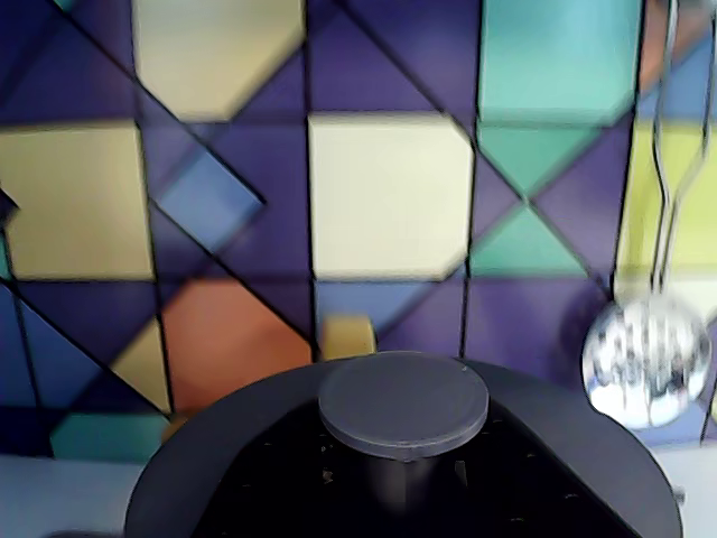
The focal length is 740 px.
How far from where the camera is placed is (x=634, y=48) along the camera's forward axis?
0.784 feet

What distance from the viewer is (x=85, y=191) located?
0.250m

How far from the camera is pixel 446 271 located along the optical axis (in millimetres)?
267

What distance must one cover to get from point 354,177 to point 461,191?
0.122 ft

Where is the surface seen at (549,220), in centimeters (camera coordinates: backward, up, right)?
(-26.1, 1.6, 5.9)

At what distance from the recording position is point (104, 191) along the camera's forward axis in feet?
0.822

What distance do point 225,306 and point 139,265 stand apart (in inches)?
1.36

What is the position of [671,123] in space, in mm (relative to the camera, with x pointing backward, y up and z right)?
(-249, 49, 100)

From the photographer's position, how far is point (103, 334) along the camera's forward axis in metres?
0.272

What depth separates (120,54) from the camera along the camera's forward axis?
0.764 feet

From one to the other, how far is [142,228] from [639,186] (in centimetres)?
17.7

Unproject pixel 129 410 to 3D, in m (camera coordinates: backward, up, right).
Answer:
(-0.286, -0.058, -0.101)

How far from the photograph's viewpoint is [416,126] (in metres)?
0.246

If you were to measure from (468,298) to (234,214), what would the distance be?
0.295 ft

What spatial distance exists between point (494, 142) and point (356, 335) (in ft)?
0.267

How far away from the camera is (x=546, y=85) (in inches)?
9.55

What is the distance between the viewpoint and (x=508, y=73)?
24.0 cm

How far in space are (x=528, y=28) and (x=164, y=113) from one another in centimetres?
12.3
